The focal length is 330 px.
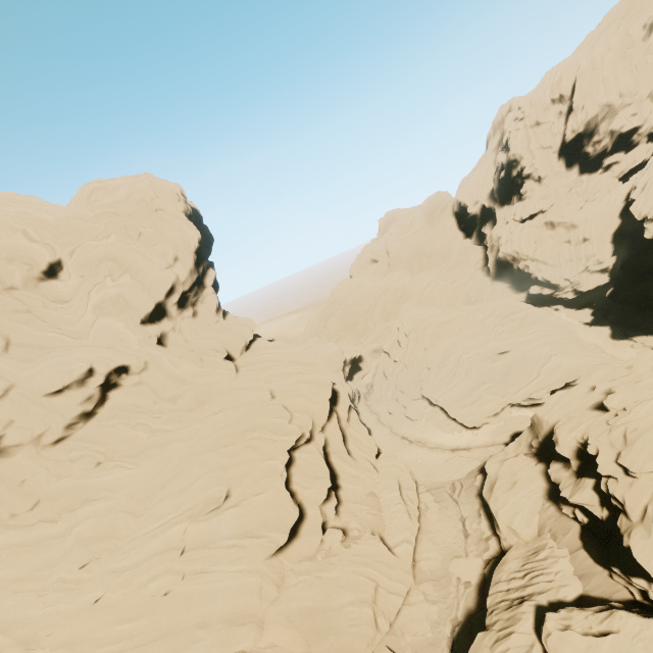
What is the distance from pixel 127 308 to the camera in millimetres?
28312

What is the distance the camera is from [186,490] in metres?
22.7

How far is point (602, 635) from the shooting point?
13102 mm

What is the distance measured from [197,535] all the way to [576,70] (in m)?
78.4

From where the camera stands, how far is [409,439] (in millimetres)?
44969

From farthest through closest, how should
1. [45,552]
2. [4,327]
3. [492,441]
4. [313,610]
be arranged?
[492,441] → [4,327] → [45,552] → [313,610]

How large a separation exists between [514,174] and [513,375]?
41.1 metres

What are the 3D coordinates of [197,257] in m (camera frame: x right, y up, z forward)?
(-13.47, 7.19, 34.06)

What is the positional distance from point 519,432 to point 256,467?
3369cm

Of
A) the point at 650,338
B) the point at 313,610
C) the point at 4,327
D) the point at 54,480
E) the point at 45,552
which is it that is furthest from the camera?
the point at 650,338

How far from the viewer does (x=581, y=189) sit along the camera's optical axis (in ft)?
199

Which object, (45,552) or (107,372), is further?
(107,372)

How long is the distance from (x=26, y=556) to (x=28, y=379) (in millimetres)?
11755

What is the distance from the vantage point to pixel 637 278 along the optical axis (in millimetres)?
50844

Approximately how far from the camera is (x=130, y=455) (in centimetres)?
2531

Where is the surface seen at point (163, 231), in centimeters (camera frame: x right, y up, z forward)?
(-1600, 938, 3209)

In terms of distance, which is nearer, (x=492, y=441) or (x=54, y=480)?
(x=54, y=480)

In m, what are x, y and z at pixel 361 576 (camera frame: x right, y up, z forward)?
(2.34, -16.67, 21.73)

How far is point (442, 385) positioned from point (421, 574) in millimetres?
24590

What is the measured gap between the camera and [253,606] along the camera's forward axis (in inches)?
744

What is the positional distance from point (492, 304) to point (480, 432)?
85.8 ft

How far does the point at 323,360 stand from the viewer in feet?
189

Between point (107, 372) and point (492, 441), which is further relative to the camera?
point (492, 441)
